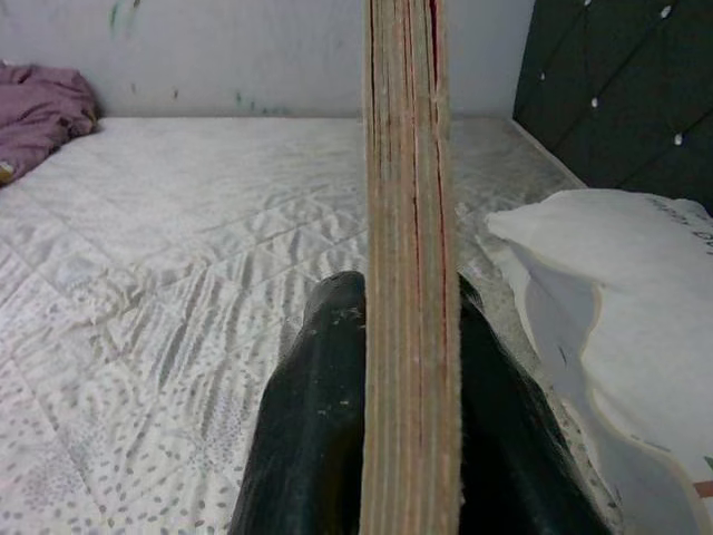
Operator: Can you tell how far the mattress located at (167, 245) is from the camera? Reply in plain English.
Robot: The image puts the mattress located at (167, 245) at a depth of 0.773 meters.
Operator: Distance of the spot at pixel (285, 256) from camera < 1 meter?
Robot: yes
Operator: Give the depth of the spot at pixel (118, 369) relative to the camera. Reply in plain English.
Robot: The spot at pixel (118, 369) sits 0.548 meters from the camera.
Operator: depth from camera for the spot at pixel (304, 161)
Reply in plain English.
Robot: The image puts the spot at pixel (304, 161) at a depth of 1.080 meters.
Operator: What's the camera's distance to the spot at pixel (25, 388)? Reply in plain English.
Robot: From the lens, the spot at pixel (25, 388) is about 0.524 meters away.
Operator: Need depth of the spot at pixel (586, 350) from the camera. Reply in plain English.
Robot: The distance from the camera to the spot at pixel (586, 350) is 0.454 meters.
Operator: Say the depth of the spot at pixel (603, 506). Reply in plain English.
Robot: Along the camera's viewing axis, the spot at pixel (603, 506) is 0.437 meters out.
